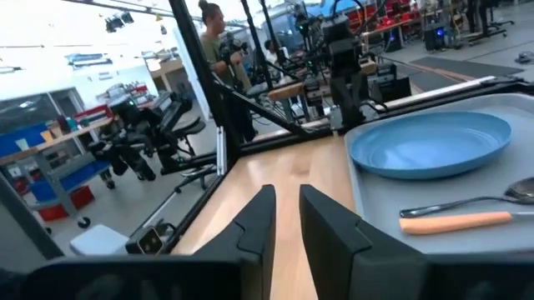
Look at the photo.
Prompt: Tell me how to nudge the arm so it's aiming right at the orange-tan handle. Roughly is fine. Say it as you would aloud.
Response: nineteen centimetres right and fourteen centimetres down

Prompt: Are my fingertips within 73 centimetres of the spoon at <520, 192>?
Response: yes

Prompt: Tool tip moves 10 centimetres along its heading. Still short of the orange-tan handle afterwards?
Response: yes

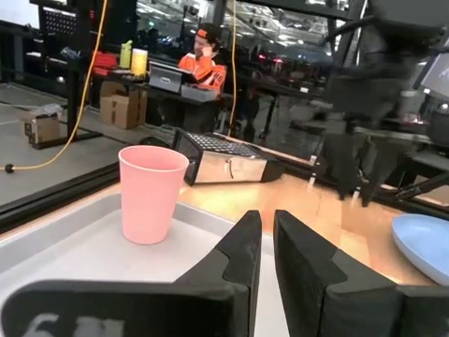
Prompt: Tell me how to nudge the arm so it's aiming right at the tray at <74, 247>. Roughly is fine. Say it as you would aloud.
Response: twenty centimetres left and fourteen centimetres down

Prompt: Tool tip moves 40 centimetres along its heading. Still short of the tray at <74, 247> afterwards?
Response: no

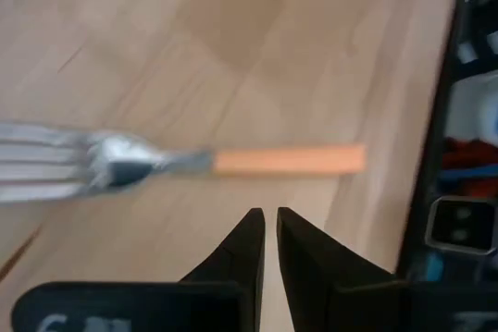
Prompt: Tell me how to nudge the arm so it's aiming right at the fork. Roughly is fine. Say it as you would aloud.
Response: nine centimetres left and two centimetres up

Prompt: Tool tip moves 3.8 centimetres along its heading. Still short of the orange-tan handle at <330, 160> afterwards?
Response: yes

